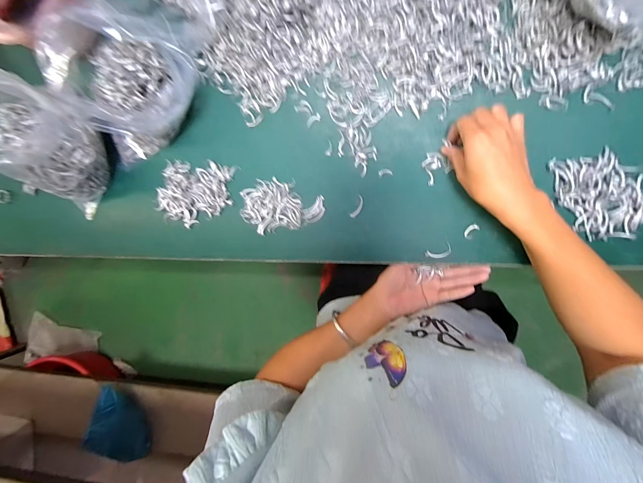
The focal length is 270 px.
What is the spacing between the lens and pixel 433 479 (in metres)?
0.174

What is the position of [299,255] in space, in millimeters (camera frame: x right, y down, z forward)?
(-31, 20, 384)

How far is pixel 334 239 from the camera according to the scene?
0.372 metres

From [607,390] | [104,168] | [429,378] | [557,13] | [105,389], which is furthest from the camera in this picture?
[105,389]

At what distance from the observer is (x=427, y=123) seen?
35.2 cm

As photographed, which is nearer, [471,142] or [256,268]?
[471,142]

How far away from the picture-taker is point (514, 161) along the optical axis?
279 mm

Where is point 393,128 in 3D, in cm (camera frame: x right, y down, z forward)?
(9.5, -14.9, 35.9)

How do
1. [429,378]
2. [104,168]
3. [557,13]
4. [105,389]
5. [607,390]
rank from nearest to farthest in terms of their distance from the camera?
[429,378], [607,390], [557,13], [104,168], [105,389]

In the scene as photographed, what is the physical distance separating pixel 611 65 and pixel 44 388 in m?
1.815

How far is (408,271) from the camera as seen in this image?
0.378 m

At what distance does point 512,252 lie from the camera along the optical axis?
1.096 ft

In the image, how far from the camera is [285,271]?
42.14 inches

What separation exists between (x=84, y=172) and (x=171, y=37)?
0.216 m

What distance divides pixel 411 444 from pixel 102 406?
3.826 feet

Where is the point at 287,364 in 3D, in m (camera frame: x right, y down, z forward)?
(-0.048, 0.175, 0.386)

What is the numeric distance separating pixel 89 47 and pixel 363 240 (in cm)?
43.9

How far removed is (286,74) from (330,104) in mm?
74

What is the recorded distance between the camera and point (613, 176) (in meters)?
0.320

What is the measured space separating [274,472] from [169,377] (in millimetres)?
1338

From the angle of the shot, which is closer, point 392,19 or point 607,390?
point 607,390

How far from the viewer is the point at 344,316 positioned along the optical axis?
39.2 centimetres

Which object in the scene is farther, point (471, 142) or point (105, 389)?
point (105, 389)
